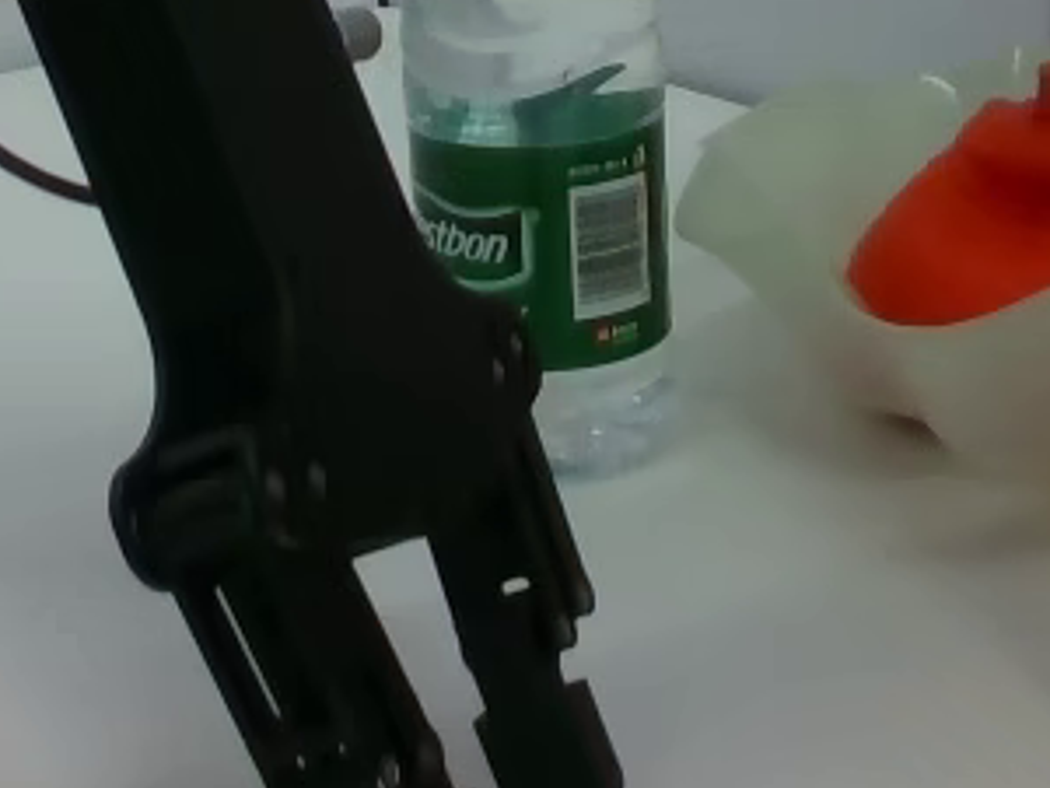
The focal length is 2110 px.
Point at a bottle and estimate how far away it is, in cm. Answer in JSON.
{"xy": [523, 106], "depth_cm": 46.0}
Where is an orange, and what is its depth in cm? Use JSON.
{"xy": [995, 222], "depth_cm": 48.9}
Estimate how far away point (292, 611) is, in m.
0.274
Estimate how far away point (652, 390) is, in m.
0.489
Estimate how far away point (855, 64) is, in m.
0.749
